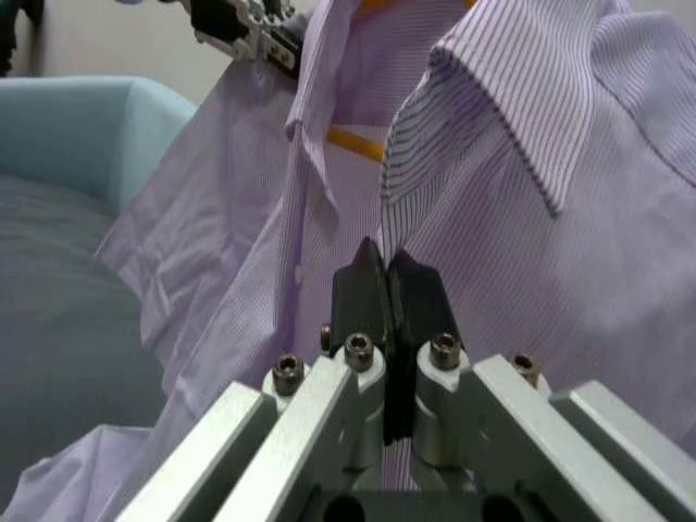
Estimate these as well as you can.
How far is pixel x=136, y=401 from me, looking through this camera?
55.5 cm
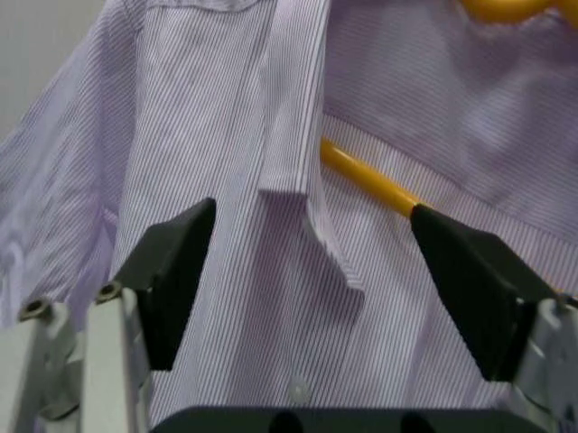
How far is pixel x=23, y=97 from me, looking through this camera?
38.1 cm
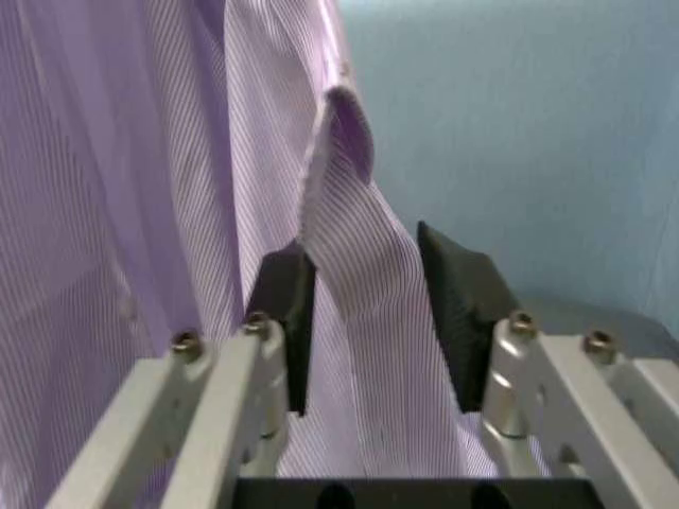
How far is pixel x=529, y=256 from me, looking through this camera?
55.8 cm
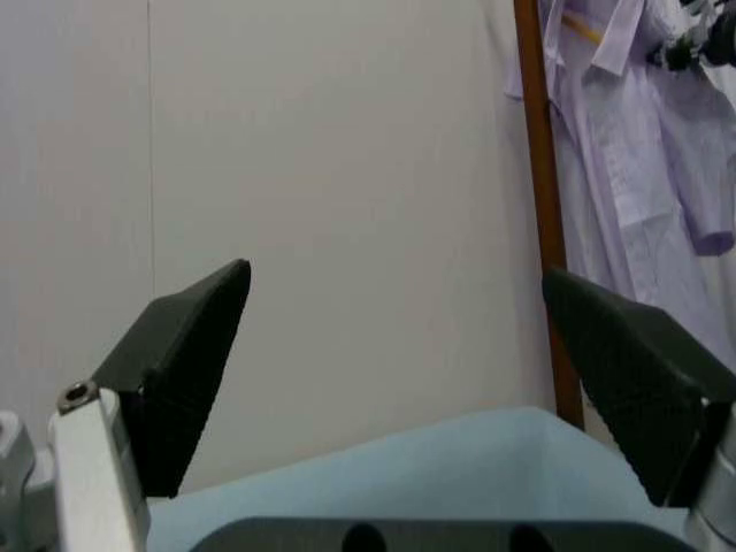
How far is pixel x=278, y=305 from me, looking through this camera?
55.2 cm
